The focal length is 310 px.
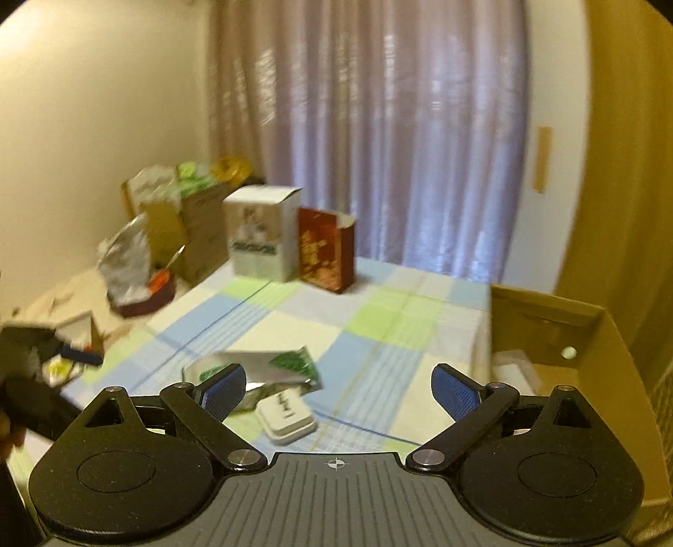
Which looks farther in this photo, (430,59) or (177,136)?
(177,136)

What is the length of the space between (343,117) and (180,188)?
2.717 feet

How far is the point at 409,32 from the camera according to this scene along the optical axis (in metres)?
1.060

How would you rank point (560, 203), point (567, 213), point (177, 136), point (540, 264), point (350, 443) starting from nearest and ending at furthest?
point (350, 443) → point (567, 213) → point (560, 203) → point (540, 264) → point (177, 136)

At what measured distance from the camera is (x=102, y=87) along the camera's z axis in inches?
41.10

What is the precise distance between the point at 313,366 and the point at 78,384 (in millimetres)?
411

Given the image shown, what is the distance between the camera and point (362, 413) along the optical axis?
389mm

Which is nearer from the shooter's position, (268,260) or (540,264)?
(268,260)

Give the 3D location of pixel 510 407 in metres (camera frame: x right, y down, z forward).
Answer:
(0.051, 0.034, 0.077)

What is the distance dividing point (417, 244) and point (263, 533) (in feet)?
5.412

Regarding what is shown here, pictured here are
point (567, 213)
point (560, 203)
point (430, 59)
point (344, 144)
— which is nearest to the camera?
point (567, 213)

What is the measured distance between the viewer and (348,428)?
369mm

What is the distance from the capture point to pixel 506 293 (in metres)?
0.413

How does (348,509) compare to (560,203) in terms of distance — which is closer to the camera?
(348,509)

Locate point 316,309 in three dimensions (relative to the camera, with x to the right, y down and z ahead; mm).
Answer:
(-34, 33, 594)

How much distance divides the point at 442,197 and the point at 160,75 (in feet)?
5.789

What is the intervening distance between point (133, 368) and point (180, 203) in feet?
2.879

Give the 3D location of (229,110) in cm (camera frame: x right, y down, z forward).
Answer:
(-65.8, -112.5, 164.6)

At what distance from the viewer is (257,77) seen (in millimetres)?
1454

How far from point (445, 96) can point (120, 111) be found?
1675 mm

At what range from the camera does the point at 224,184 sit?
1.376 metres

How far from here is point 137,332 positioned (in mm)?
520

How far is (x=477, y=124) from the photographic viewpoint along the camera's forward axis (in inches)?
45.99
